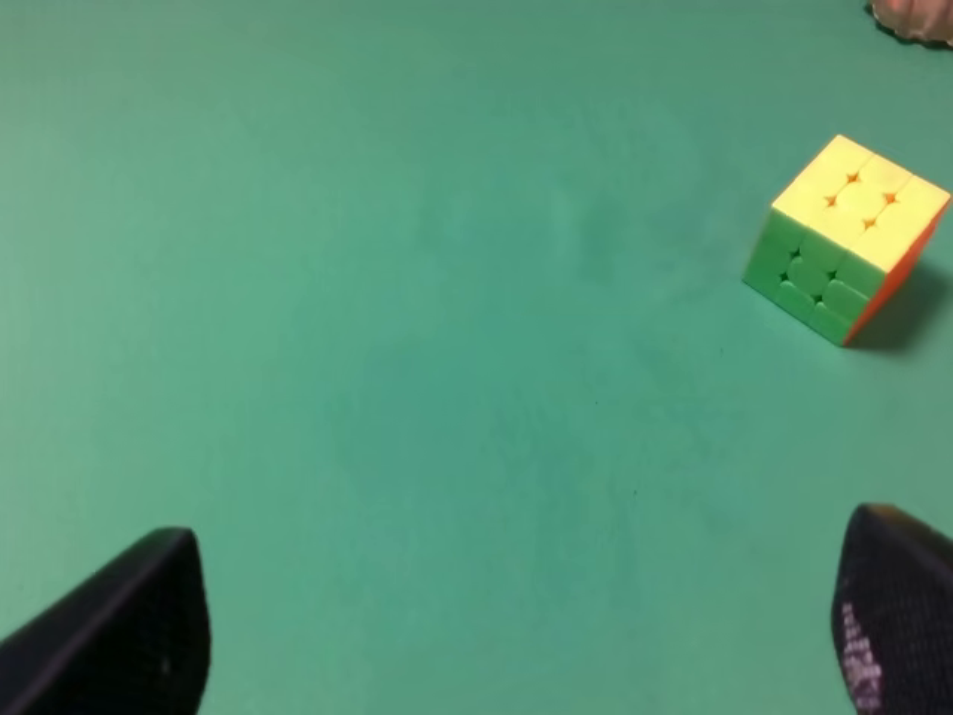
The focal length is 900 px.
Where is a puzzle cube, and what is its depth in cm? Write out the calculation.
Location: (845, 240)
Endpoints: (790, 313), (891, 162)
Size in the image = sqrt((891 - 790)**2 + (313 - 162)**2) = 182 px
Actual size ~ 7.7 cm
Distance from the camera = focal length * actual size / size in the image = 900 * 7.7 / 182 = 38.1 cm
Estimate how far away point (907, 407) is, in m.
0.394
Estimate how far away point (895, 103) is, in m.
0.478
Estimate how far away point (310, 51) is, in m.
0.532
